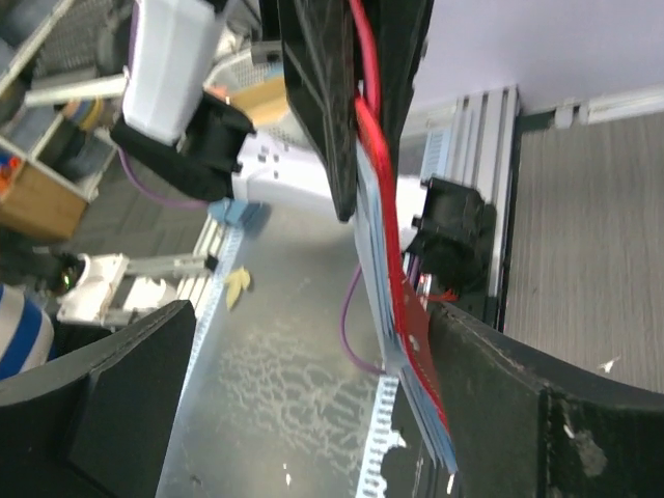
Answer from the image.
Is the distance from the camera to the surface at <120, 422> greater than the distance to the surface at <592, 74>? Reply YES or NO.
NO
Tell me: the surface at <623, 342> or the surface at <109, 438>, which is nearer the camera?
The surface at <109, 438>
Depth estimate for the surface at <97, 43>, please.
56.2 centimeters
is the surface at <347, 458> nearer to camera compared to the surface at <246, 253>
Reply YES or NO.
YES
